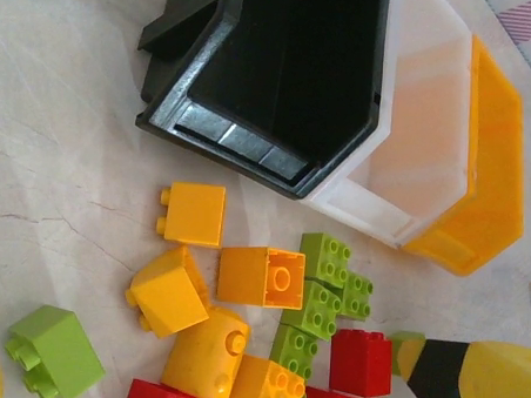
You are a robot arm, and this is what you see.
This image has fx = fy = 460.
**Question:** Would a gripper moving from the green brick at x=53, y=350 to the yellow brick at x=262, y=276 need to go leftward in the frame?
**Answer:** no

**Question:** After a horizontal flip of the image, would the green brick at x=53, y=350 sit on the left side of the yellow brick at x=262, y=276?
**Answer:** no

